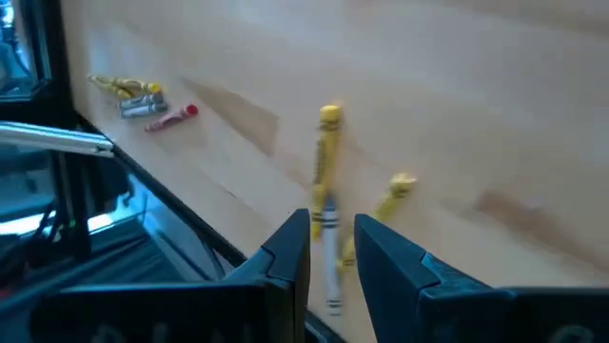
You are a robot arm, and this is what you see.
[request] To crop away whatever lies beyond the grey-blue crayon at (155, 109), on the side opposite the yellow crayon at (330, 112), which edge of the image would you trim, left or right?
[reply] left
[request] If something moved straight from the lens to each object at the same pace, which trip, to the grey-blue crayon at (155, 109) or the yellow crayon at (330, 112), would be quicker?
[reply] the yellow crayon
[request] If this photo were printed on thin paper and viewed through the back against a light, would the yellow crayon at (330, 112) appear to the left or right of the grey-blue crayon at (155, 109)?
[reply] left
